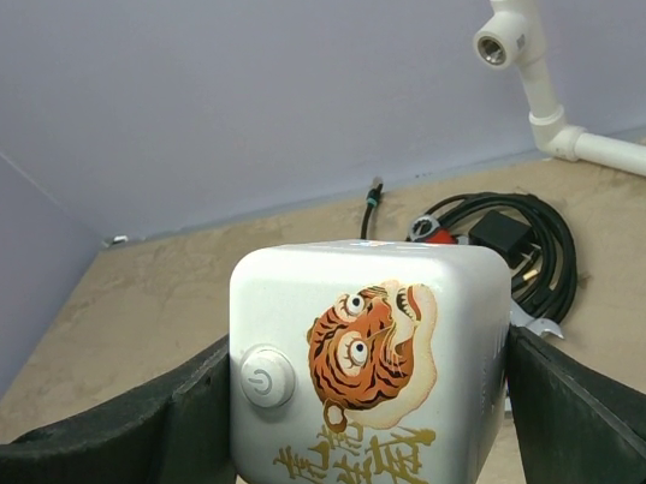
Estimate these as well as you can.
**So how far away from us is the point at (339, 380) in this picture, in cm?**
I'd estimate 10.6 centimeters.

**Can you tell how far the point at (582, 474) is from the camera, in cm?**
Looks like 8.6 centimeters.

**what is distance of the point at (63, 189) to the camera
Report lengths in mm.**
The depth is 833 millimeters.

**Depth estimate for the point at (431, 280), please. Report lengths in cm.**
The point at (431, 280) sits about 9.9 centimeters away.

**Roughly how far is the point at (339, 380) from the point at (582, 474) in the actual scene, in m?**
Estimated: 0.048 meters.

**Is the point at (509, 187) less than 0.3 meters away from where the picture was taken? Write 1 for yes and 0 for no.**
0

